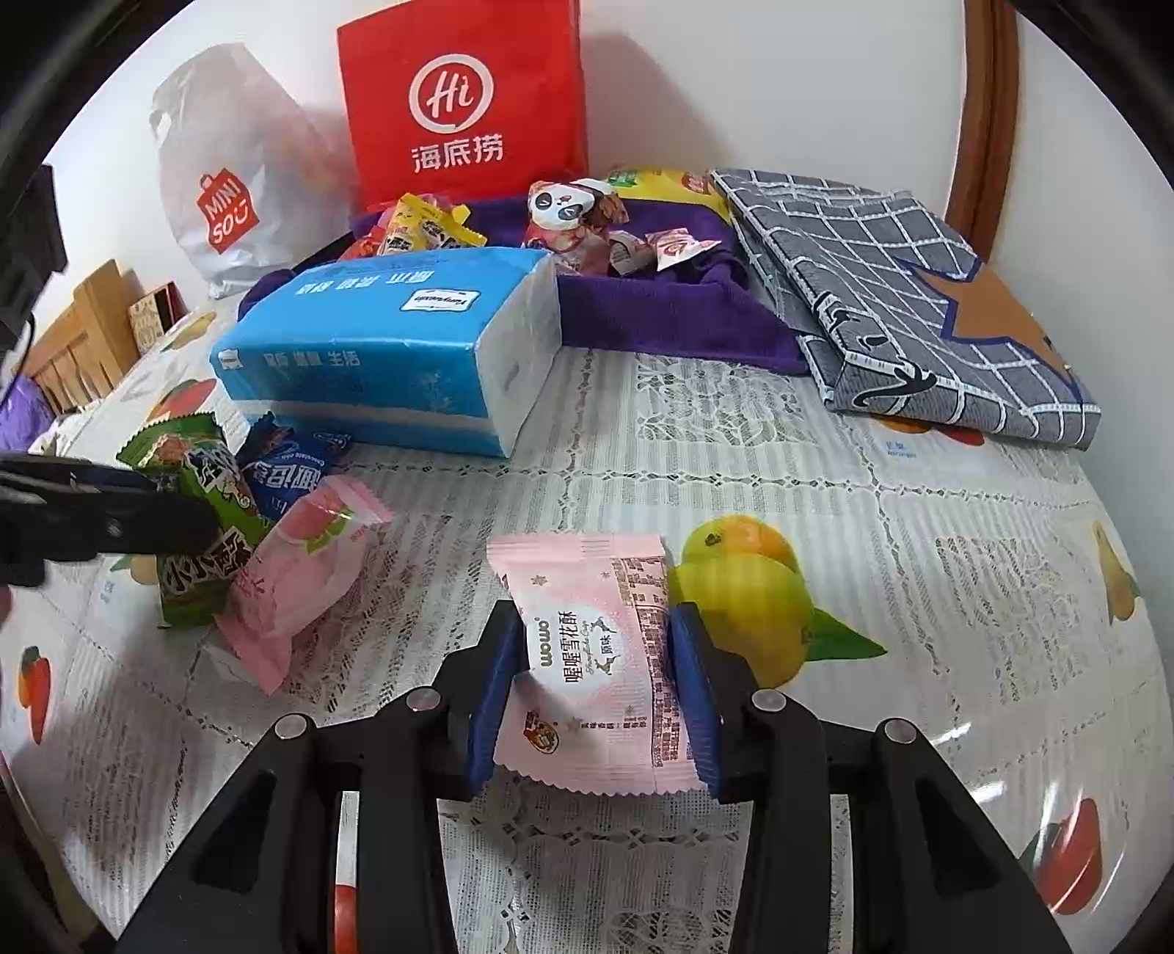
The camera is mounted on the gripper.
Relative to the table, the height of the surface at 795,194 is 60mm.
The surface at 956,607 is 0mm above the table.
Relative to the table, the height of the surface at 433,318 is 57mm.
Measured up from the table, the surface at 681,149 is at 83mm.
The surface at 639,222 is 23mm above the table.
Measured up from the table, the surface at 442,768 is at 41mm.
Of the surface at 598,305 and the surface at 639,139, the surface at 639,139 is higher.
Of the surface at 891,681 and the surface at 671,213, the surface at 891,681 is lower.
